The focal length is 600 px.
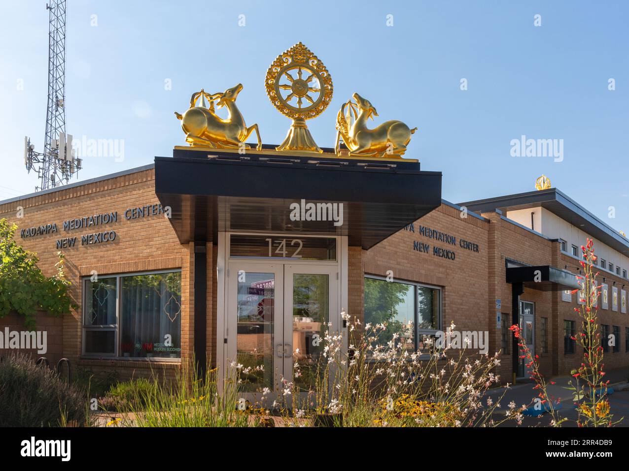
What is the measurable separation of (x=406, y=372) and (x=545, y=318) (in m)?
10.6

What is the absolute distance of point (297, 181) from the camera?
787 cm

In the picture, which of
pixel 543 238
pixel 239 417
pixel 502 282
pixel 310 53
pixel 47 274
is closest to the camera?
pixel 239 417

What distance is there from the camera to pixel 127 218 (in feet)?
42.4

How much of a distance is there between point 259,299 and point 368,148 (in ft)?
11.3

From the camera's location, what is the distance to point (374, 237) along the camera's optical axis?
36.1ft

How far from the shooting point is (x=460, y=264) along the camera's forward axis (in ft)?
54.4

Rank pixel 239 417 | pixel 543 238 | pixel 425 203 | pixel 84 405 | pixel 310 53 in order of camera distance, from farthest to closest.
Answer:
pixel 543 238, pixel 310 53, pixel 425 203, pixel 84 405, pixel 239 417

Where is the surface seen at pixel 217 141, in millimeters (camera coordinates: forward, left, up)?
(8888, 1447, 1392)

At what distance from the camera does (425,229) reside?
1514 cm

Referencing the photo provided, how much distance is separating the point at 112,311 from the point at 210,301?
120 inches

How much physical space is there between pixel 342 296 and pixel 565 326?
16043 mm

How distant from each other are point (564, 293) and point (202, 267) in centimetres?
1706

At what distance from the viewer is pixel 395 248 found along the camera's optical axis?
14.0 meters

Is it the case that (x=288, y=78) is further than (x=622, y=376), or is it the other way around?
(x=622, y=376)

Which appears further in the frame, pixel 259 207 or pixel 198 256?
pixel 198 256

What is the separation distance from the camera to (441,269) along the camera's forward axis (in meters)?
15.6

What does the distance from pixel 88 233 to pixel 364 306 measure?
6.46 m

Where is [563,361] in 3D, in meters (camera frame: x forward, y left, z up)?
(22.30, -9.31, -4.69)

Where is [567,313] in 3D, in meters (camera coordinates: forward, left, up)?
(23.72, -10.04, -3.09)

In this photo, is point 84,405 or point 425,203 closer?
point 84,405

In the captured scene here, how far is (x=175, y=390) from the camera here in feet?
37.7

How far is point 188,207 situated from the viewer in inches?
333
